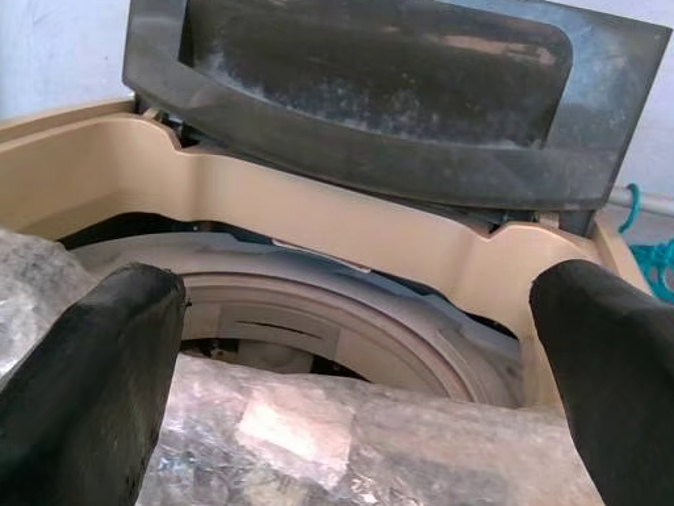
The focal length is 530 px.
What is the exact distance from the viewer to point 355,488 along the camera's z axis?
0.152 meters

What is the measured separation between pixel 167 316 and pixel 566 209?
1.273 ft

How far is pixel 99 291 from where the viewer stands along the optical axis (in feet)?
0.263

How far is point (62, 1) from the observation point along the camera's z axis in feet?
2.194

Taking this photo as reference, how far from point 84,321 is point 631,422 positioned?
0.075 meters

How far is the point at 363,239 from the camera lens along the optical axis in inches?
18.78

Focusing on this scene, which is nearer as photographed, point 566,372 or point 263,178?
point 566,372

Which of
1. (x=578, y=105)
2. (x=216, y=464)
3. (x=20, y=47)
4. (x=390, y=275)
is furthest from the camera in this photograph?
(x=20, y=47)

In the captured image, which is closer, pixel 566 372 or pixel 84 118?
pixel 566 372

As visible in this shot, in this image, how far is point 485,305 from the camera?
1.495 ft

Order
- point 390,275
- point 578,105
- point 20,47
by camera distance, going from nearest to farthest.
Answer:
point 578,105
point 390,275
point 20,47

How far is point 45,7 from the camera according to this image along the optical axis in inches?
26.69

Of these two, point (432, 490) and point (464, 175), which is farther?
point (464, 175)

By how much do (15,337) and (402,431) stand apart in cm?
13.1

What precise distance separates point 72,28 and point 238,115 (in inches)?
15.07

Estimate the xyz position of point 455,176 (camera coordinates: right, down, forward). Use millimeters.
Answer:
(93, -60, 418)

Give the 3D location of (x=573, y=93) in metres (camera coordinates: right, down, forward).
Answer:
(0.174, -0.117, 0.390)

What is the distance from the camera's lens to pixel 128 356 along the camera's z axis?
71 millimetres

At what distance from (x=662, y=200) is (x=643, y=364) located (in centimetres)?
46.2

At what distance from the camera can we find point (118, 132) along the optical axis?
1.553ft

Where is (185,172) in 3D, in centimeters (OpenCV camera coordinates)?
(-13.9, -7.4, 48.7)

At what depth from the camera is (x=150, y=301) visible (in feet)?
0.262

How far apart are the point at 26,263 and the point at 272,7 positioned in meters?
0.312
